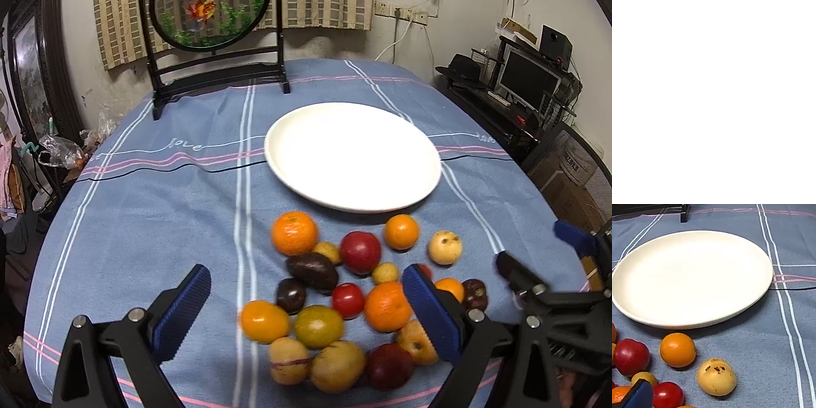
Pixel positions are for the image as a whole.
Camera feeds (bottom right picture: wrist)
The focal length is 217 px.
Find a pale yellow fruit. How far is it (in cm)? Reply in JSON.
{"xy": [716, 377], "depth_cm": 19.0}
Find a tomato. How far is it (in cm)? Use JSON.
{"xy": [667, 397], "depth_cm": 18.0}
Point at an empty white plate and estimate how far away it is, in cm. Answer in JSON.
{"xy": [690, 276], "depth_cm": 34.2}
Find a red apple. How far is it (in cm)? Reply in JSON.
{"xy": [631, 356], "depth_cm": 19.9}
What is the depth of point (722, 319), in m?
0.244
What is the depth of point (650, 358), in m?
0.219
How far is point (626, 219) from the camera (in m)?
0.557
